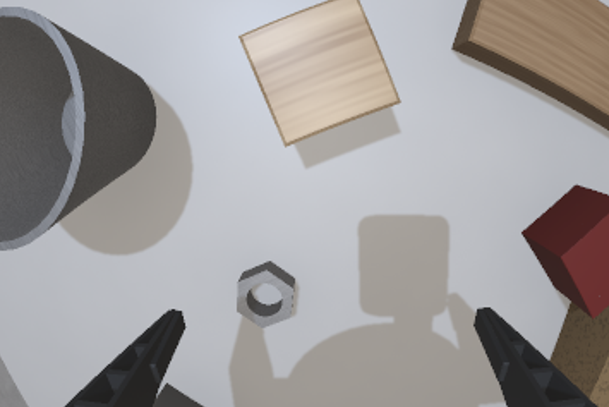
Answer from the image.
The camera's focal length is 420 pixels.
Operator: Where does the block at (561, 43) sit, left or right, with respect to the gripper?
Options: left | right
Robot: right
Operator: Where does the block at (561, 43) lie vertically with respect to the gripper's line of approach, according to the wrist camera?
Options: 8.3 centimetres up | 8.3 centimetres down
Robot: 8.3 centimetres up
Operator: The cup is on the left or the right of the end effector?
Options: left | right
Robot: left
